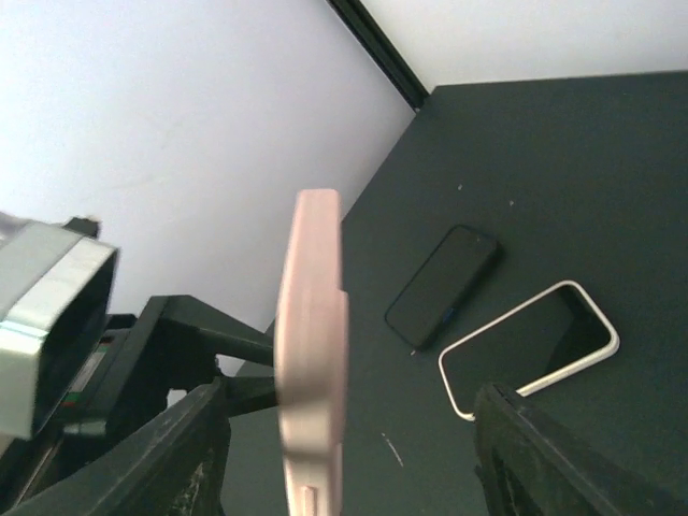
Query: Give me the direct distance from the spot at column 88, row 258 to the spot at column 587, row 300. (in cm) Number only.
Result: 37.6
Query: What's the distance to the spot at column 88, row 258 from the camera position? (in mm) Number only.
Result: 113
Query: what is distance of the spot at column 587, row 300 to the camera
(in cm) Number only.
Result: 35.9
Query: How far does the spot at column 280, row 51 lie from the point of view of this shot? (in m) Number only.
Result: 0.613
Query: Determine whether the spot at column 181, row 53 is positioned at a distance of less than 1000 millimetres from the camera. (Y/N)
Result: Y.
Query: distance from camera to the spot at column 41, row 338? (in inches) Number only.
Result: 3.8
